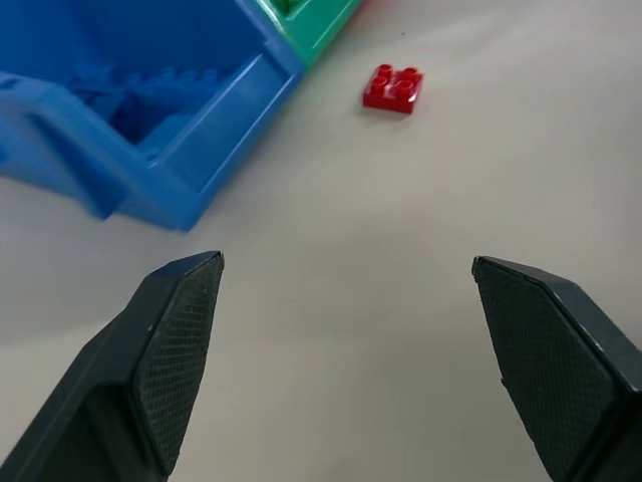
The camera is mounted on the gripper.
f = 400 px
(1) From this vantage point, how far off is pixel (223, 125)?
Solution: 7.3 inches
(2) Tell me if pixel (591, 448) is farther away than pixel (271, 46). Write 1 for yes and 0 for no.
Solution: 0
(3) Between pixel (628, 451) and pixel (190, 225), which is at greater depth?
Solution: pixel (190, 225)
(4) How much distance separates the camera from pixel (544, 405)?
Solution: 2.8 inches
